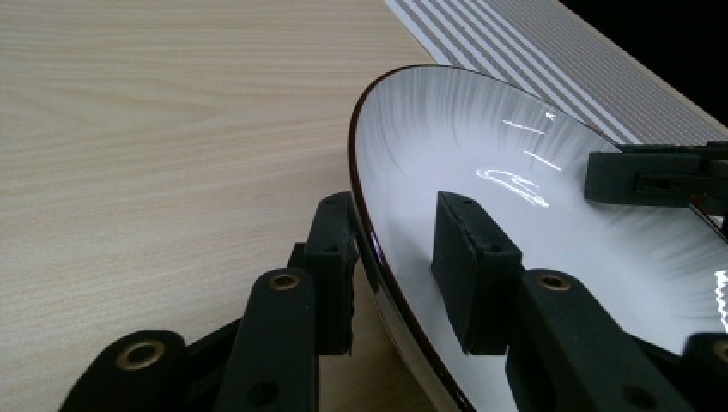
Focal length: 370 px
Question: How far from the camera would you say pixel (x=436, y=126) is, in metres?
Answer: approximately 0.179m

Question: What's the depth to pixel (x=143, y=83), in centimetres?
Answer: approximately 18.9cm

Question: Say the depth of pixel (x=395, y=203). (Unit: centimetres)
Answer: approximately 14.6cm

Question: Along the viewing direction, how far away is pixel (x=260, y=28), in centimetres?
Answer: approximately 25.4cm

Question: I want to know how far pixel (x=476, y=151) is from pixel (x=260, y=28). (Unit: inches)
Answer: approximately 6.8in

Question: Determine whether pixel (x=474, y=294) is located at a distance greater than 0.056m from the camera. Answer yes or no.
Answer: yes

